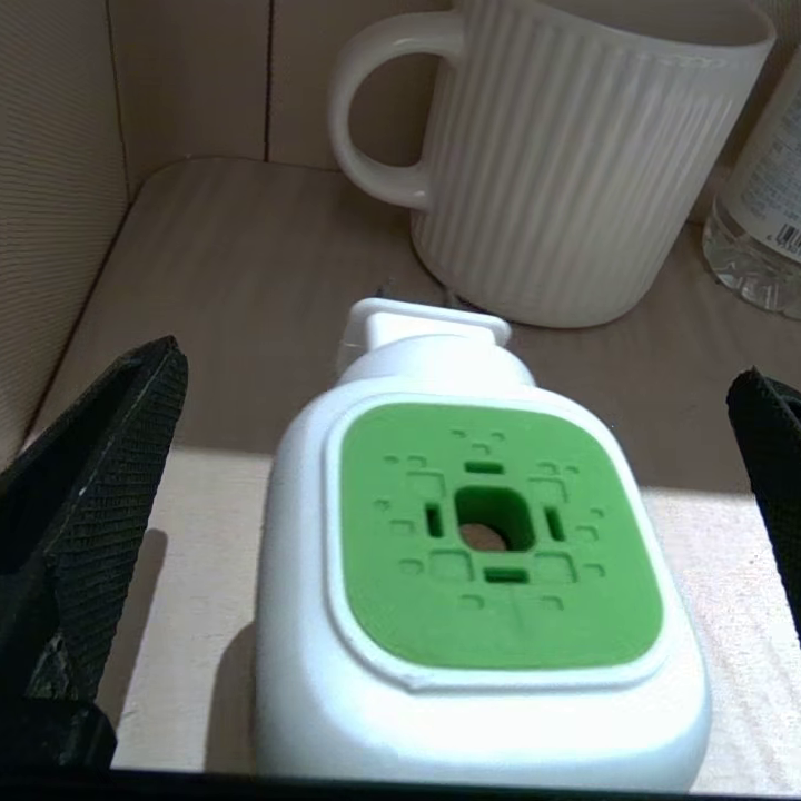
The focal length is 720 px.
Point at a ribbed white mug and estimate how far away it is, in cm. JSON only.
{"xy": [593, 87], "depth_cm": 18.2}
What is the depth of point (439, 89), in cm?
21.5
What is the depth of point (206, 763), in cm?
12.4
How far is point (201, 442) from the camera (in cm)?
17.2
